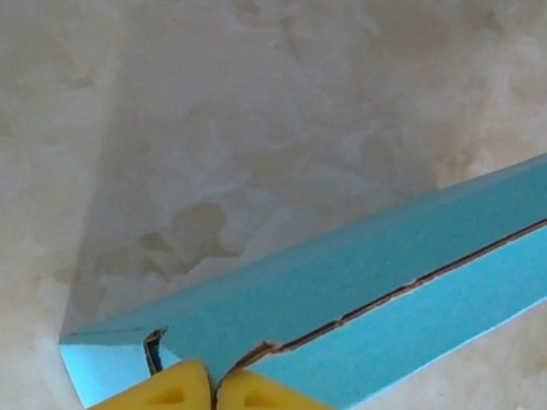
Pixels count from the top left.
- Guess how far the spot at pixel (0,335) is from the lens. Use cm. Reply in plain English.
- Looks like 20.7 cm.
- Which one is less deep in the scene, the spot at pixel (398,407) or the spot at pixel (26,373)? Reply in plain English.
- The nearer one is the spot at pixel (26,373).
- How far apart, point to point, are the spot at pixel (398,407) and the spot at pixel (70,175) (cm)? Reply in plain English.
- 18.9 cm or so.
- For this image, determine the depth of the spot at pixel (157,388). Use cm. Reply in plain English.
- Estimated at 8.2 cm.
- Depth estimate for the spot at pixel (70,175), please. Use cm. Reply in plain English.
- Estimated at 22.3 cm.
